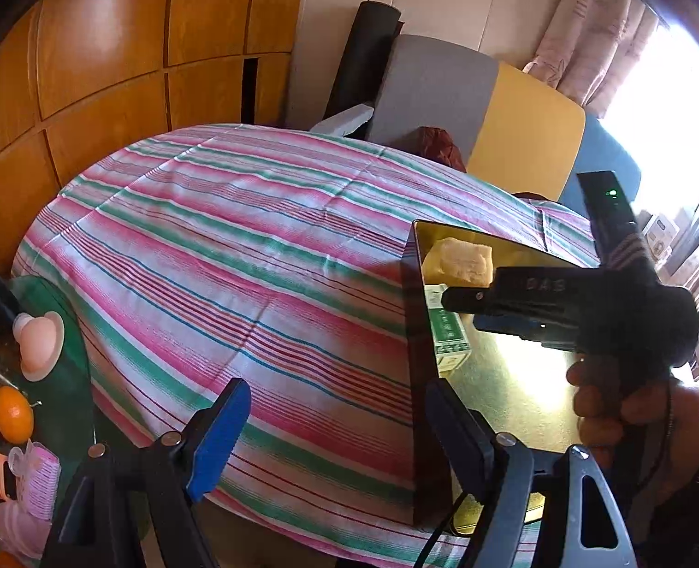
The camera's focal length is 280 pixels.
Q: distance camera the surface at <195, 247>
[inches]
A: 10.9 inches
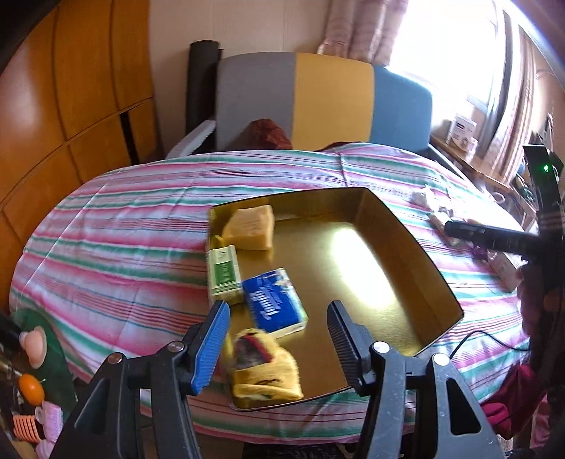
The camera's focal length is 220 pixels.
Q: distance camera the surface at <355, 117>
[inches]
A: 33.8 inches
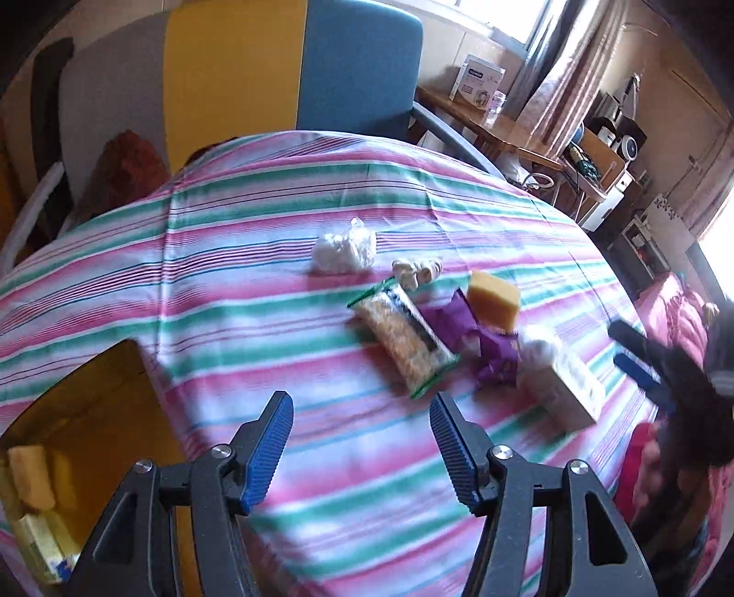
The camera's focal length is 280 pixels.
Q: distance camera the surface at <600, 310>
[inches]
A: 15.5 inches
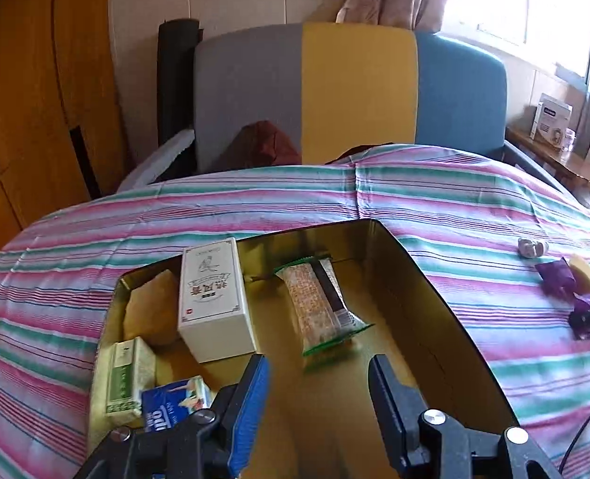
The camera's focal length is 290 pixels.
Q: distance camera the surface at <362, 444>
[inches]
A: 6.5 inches
